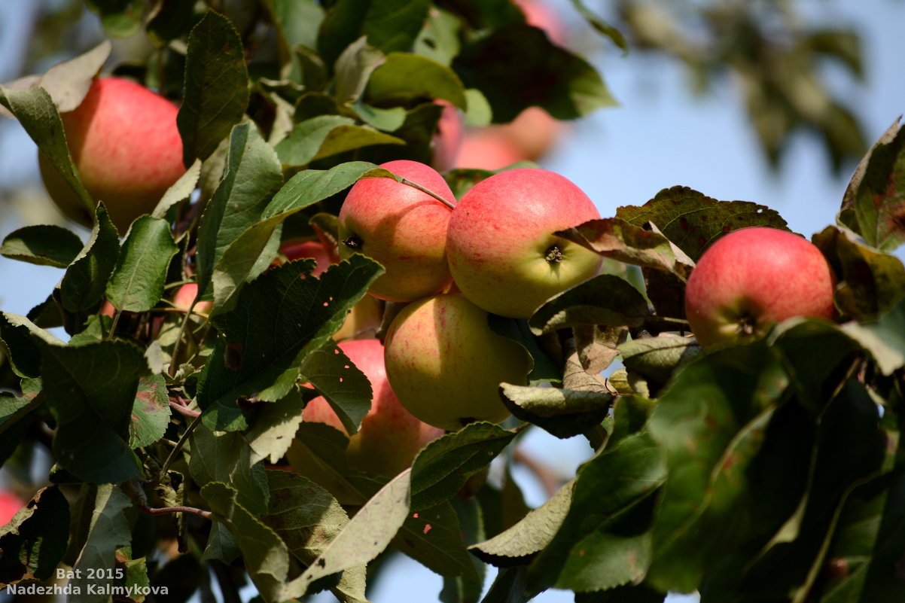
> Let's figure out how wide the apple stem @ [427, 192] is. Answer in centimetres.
0.2
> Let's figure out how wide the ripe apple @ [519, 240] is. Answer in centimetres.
6.1
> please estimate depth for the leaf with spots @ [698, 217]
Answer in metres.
0.553
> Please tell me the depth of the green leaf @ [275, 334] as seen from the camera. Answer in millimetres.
541
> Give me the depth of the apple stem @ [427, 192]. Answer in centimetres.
56.5
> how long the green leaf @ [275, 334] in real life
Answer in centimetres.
8.7
